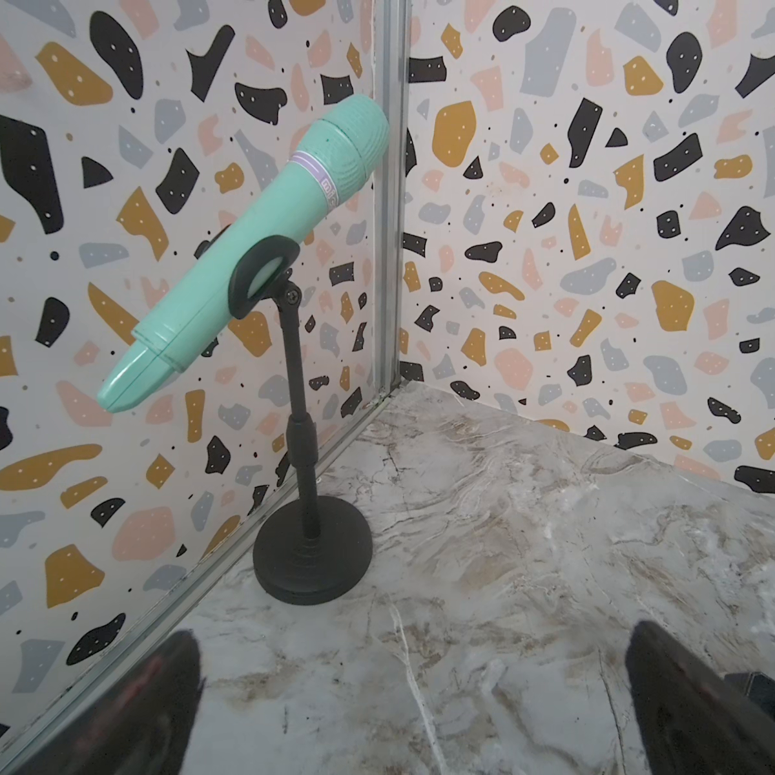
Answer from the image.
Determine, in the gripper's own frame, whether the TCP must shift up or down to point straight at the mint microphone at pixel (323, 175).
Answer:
You'd move up.
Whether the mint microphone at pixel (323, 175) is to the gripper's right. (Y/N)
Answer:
N
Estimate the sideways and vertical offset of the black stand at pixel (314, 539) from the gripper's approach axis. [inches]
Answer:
Move the gripper 3.7 inches to the left and 8.2 inches down.
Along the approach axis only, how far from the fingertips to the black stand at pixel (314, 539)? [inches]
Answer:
About 9.9 inches, forward only.
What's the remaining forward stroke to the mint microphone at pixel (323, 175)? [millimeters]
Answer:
224 millimeters.
